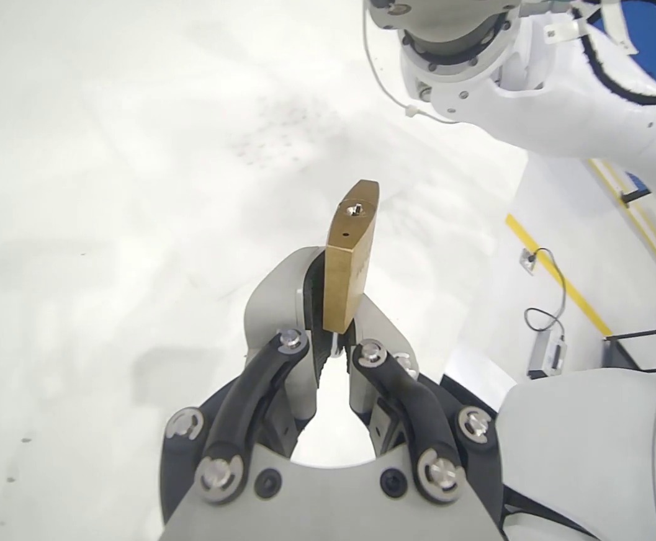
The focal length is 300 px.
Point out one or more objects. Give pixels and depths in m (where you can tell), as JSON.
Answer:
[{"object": "brass lock", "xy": [350, 260], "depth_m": 0.089}, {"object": "keyhole", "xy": [355, 206]}]

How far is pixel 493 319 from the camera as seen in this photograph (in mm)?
1341

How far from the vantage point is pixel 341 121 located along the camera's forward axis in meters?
0.352

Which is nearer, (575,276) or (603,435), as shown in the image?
(603,435)

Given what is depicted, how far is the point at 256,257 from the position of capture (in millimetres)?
264

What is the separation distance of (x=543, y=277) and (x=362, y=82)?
5.628 feet

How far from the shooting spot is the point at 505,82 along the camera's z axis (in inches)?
8.68

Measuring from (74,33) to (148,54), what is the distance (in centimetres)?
6.2

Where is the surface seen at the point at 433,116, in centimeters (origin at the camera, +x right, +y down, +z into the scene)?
(15.9, -23.1, 44.0)

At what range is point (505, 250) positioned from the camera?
5.000 ft

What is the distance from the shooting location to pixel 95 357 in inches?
7.78

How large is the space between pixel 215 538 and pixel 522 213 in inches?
80.66

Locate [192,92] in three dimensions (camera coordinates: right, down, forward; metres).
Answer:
(-0.127, -0.167, 0.279)

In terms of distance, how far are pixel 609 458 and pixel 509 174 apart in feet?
1.437

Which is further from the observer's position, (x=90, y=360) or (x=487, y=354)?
(x=487, y=354)

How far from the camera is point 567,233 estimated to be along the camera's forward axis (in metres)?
1.875

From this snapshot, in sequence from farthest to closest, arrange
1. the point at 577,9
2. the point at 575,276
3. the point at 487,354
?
the point at 575,276 > the point at 487,354 > the point at 577,9

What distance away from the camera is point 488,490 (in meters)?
0.059
